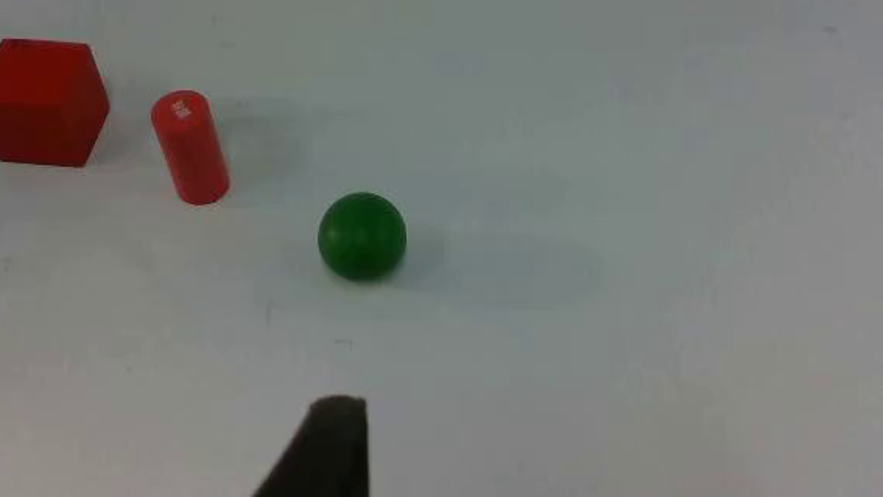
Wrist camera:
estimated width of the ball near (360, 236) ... 4 centimetres
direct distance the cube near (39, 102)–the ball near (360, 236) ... 19 centimetres
